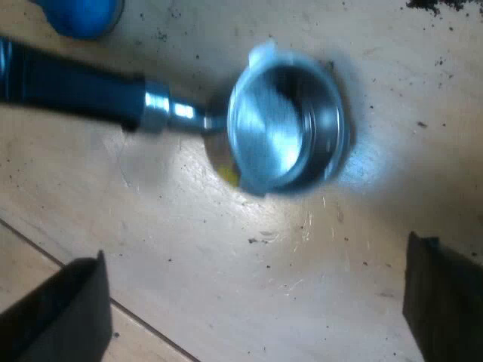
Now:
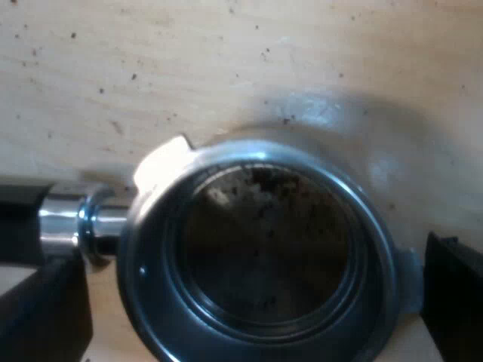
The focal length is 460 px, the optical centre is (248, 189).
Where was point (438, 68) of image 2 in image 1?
[405, 165]
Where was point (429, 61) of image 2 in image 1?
[401, 160]
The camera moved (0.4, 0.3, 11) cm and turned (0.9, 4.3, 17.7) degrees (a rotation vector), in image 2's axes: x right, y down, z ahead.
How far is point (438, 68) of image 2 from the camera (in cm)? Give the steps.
Same point in image 1: (405, 165)
Lens distortion: small
Without the rotation = (405, 165) rotated by (-0.9, -4.3, -17.7) degrees = (355, 132)
Disparity in x = 355 - 438 = -83 px
Pixels from centre = 355 - 248 = 107 px
Depth = (focal length * move right - pixels from centre * move ahead) / disparity = (460 * 0.4 - 107 * 11) / (-83) = (184 - 1177) / (-83) = -993 / (-83) = 12.0 cm
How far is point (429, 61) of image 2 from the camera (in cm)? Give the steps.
Same point in image 1: (401, 160)
Lens distortion: small
Without the rotation = (401, 160) rotated by (-0.9, -4.3, -17.7) degrees = (349, 129)
Disparity in x = 349 - 429 = -80 px
Pixels from centre = 349 - 248 = 101 px
Depth = (focal length * move right - pixels from centre * move ahead) / disparity = (460 * 0.4 - 101 * 11) / (-80) = (184 - 1111) / (-80) = -927 / (-80) = 11.6 cm
